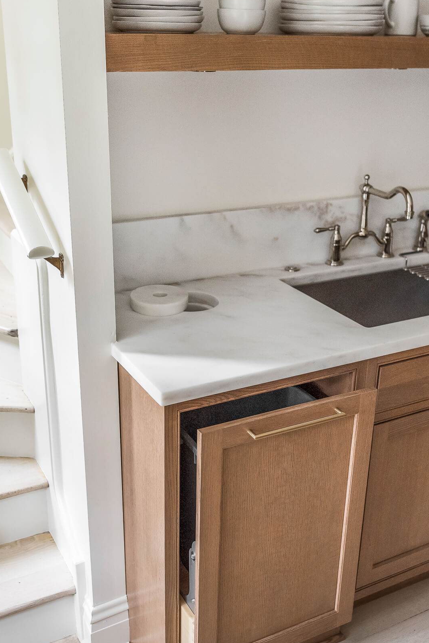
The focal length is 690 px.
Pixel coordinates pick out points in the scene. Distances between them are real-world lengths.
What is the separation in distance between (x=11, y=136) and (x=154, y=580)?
1.98 meters

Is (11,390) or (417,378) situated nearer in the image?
(417,378)

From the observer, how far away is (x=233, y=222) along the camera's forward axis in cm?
203

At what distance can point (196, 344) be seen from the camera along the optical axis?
1.60 m

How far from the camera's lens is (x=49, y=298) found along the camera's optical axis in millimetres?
1804

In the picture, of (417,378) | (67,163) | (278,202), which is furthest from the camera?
(278,202)

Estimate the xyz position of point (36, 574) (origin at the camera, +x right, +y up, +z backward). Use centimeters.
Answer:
(-50, -71, -195)

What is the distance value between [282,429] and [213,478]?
7.3 inches

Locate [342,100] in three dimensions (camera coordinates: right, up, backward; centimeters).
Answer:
(39, 68, -211)

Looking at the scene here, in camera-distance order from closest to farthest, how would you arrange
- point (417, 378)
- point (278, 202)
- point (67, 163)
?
point (67, 163) < point (417, 378) < point (278, 202)

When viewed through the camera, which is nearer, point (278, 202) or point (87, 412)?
point (87, 412)

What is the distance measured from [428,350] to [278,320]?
40 centimetres

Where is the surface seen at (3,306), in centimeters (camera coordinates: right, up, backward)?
(-72, 5, -236)

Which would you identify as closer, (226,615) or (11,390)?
(226,615)

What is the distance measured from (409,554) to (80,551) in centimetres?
94

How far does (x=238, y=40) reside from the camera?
1.53m

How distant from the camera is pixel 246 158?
79.4 inches

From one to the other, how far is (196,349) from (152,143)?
62 centimetres

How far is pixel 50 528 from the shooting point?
2108 mm

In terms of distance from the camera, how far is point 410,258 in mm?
2275

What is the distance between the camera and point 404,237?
7.72 ft

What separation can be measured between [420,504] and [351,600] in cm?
34

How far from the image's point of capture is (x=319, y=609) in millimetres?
1769
